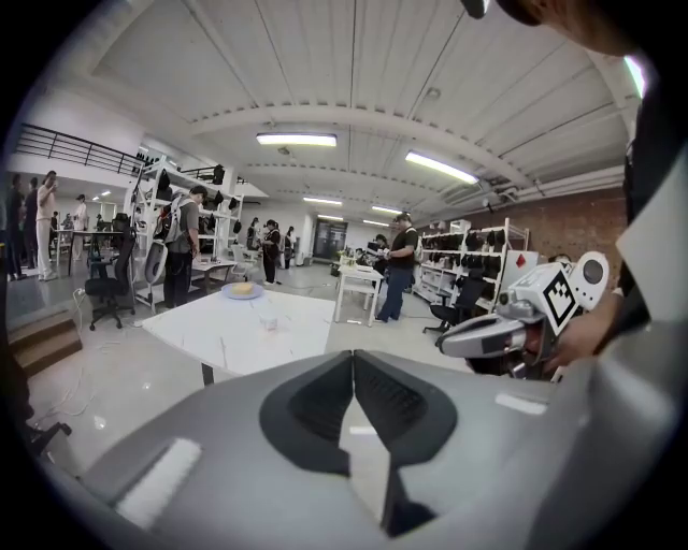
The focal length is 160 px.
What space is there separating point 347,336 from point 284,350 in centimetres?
166.9

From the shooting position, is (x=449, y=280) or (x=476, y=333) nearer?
(x=476, y=333)

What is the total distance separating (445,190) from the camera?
3.164m

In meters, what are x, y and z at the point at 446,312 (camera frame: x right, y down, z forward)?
(1.473, 0.579, 2.113)

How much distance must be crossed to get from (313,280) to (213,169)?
23.080 feet

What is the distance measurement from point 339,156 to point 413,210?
337.6 centimetres

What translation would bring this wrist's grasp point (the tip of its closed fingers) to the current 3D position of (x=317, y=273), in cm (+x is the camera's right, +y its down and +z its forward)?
(-104.7, -2.8, 573.0)

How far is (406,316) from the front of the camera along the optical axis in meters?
2.975

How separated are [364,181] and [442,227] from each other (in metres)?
2.347

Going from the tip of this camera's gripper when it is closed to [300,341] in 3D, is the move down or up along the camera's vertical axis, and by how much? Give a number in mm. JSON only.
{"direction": "down", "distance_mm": 194}

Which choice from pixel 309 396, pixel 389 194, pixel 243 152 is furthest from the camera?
pixel 389 194

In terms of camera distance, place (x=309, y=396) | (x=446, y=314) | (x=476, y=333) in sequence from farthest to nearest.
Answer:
(x=446, y=314), (x=476, y=333), (x=309, y=396)

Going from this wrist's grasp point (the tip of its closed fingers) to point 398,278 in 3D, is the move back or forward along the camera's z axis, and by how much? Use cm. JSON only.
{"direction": "forward", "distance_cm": 219.6}

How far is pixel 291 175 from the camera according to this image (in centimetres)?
383.7

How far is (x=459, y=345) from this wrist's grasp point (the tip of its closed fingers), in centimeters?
14.3

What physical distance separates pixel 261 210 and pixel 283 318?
18.713 feet

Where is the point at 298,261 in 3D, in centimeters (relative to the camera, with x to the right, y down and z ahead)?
(-159.7, -37.3, 526.5)

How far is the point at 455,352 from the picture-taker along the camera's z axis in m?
0.165

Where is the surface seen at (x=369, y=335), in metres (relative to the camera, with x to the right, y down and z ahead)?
(0.316, 0.864, 2.112)

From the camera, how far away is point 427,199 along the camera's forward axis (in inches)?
155.25

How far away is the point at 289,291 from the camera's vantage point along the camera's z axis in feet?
11.227

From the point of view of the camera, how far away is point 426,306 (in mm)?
3780

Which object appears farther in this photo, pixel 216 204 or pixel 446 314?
pixel 216 204

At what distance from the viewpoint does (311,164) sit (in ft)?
10.690

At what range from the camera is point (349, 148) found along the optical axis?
97.45 inches

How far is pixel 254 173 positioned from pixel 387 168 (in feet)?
11.023
